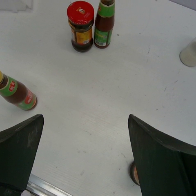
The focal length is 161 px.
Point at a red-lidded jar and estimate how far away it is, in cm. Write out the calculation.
Position in the image: (80, 26)
Endpoints: (69, 26), (92, 26)
Apparent span = 92 - 69 = 23 px
Actual span: about 5.7 cm
Depth = focal length * actual span / apparent span = 161 * 5.7 / 23 = 39.9 cm
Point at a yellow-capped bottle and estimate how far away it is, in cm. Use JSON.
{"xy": [10, 87], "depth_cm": 31.7}
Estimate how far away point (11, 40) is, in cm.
50.7
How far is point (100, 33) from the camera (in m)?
0.440
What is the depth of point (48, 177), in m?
0.403
